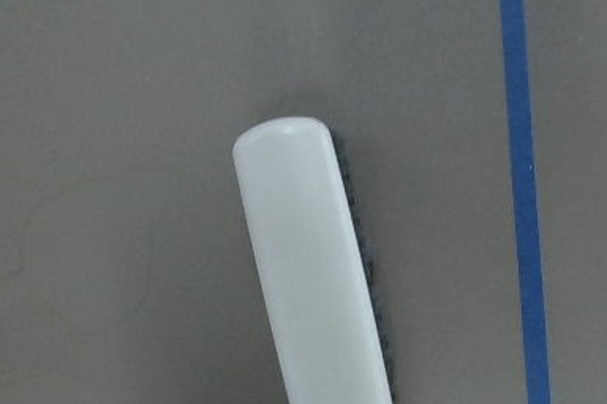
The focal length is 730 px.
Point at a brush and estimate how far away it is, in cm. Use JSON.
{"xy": [309, 256], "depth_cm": 30.9}
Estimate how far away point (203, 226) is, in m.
0.33
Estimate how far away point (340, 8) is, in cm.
32.1
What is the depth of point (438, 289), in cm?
32.4
